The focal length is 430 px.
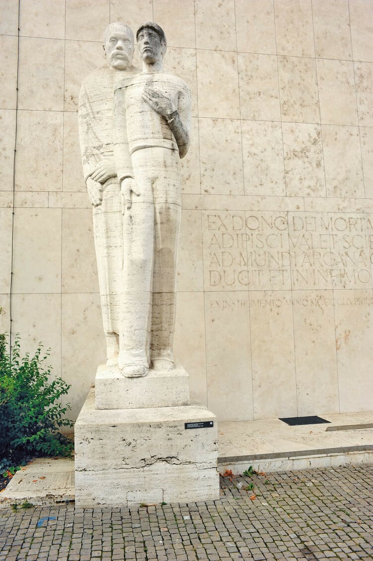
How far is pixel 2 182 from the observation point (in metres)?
5.15

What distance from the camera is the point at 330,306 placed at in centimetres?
567

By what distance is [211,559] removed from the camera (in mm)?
2309

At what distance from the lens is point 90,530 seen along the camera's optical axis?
103 inches

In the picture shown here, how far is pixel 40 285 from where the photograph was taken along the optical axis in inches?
200

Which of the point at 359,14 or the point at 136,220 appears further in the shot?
the point at 359,14

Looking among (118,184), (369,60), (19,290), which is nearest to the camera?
(118,184)

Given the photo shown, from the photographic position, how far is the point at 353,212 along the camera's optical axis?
19.3ft

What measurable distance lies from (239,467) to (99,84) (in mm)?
3587

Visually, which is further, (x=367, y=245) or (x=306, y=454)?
(x=367, y=245)

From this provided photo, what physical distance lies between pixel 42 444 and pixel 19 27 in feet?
16.3

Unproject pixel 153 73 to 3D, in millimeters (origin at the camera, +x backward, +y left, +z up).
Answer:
(-3578, 275, 1723)

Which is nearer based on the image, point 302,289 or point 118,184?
point 118,184

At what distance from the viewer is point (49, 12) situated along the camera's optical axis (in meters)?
5.46

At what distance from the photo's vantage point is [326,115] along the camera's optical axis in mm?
5996

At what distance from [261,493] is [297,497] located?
0.26m

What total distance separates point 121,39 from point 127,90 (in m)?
0.67

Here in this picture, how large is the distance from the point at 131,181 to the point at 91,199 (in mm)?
505

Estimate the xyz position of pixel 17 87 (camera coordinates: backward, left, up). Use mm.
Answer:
(-5328, 2104, 2400)

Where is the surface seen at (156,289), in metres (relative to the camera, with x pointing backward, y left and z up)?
(-3.62, 0.25, -0.07)

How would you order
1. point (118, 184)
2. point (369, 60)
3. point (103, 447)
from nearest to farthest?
point (103, 447)
point (118, 184)
point (369, 60)

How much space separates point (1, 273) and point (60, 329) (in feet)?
3.14

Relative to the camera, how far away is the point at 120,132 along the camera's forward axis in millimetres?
3646
